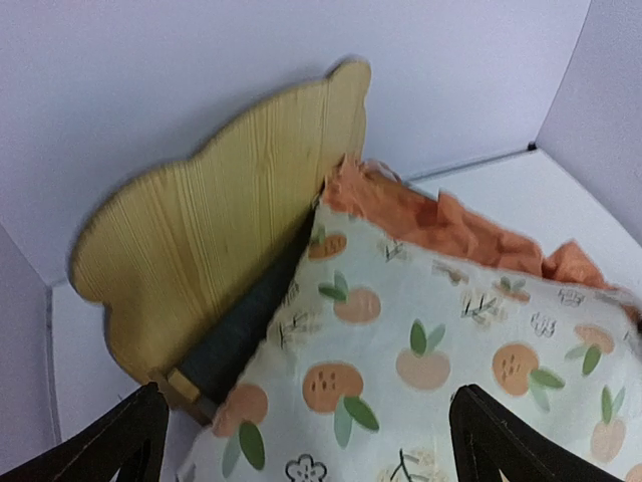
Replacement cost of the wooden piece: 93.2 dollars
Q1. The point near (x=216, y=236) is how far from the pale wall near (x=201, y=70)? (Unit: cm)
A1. roughly 19.6 cm

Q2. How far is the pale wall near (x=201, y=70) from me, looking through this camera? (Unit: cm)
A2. roughly 32.6 cm

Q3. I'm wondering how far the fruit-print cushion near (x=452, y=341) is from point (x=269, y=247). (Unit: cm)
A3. roughly 20.0 cm

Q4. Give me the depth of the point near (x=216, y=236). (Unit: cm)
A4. roughly 25.5 cm

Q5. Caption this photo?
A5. Fruit-print fabric beside a scalloped wooden panel

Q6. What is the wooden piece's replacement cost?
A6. The replacement cost is 93.2 dollars.

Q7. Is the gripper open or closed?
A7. The gripper is open, with its two dark fingers apart.

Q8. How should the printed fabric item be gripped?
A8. Pinch a loose fold of the fabric gently and lift slowly so it doesn't snag.

